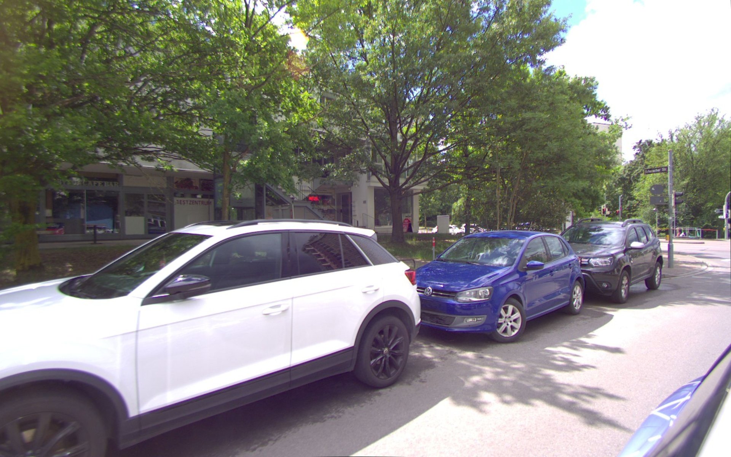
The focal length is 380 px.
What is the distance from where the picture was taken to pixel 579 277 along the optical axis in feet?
21.8

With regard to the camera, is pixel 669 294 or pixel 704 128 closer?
pixel 669 294

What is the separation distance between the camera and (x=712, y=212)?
153 ft

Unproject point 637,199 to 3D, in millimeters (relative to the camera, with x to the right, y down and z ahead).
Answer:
(45363, -3886, 61795)

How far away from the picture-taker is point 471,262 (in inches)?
214

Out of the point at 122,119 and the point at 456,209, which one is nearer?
the point at 122,119

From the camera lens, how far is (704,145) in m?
46.8

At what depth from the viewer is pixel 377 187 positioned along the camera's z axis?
101 ft

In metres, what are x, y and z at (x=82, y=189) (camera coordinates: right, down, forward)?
(-13.27, -1.57, 18.03)

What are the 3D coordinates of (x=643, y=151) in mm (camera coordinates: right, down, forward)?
(47744, -11736, 63723)

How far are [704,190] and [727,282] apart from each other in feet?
167

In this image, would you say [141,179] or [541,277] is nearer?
[541,277]

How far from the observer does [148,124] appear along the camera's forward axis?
7952mm

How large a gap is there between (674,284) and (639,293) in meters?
2.15

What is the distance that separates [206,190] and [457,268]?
19.5 metres

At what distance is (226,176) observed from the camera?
8898mm

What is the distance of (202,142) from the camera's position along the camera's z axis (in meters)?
11.0

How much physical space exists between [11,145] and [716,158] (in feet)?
211

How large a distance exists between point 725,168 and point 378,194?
4388 cm

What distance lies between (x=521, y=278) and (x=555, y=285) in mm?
1101

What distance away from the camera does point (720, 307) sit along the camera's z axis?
7009mm

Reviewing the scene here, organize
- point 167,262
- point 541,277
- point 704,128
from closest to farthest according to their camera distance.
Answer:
point 167,262 < point 541,277 < point 704,128

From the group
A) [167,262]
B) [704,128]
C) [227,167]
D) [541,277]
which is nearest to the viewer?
[167,262]
